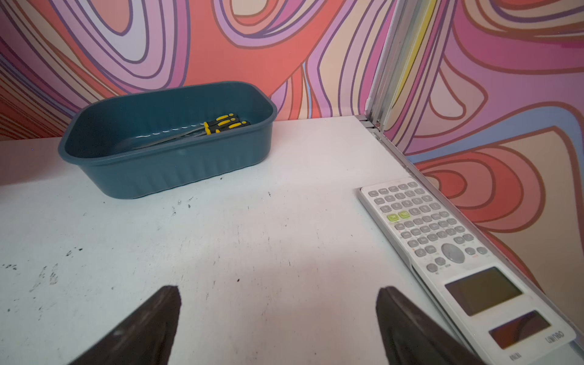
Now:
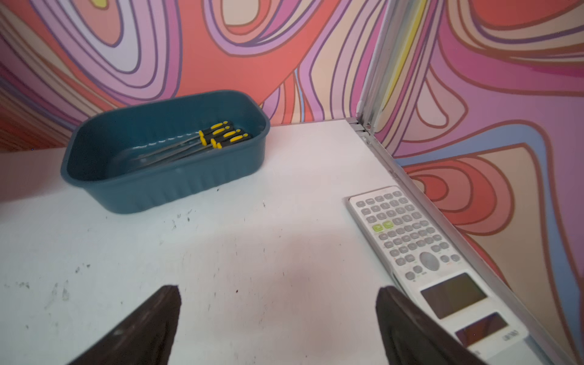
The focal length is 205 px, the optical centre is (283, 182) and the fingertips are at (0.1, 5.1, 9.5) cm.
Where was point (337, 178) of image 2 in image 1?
[346, 170]
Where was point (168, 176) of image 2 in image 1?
[170, 158]
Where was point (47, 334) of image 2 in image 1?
[29, 318]
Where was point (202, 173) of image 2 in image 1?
[205, 158]
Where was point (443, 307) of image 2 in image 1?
[472, 302]
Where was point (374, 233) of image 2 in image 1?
[389, 223]
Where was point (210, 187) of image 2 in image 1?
[213, 175]
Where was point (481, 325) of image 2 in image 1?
[514, 326]
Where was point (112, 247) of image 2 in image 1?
[107, 231]
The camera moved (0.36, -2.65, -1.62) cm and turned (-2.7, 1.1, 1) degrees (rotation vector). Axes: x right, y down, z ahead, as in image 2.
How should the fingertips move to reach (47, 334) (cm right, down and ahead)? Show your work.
In image 1: (29, 318)
Lens distortion: small, but non-square pixels can throw off triangulation
Depth ≈ 17.1 cm
Right of the camera ≈ -19.8 cm
Down from the camera ≈ 11.9 cm
From the fingertips = (right, down, depth) - fingertips = (-19.8, 11.9, 17.1) - (0.1, 5.1, 9.5) = (-19.9, 6.8, 7.6) cm
Is that point where the fingertips would close? no
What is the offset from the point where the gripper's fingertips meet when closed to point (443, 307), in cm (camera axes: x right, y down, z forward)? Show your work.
In image 1: (472, 302)
Lens distortion: small, but non-square pixels can throw off triangulation
Depth ≈ 18.8 cm
Right of the camera ≈ 14.8 cm
Down from the camera ≈ 10.7 cm
From the fingertips = (right, down, depth) - fingertips = (14.8, 10.7, 18.8) - (0.1, 5.1, 9.5) = (14.7, 5.6, 9.3) cm
Is that point where the fingertips would close? no
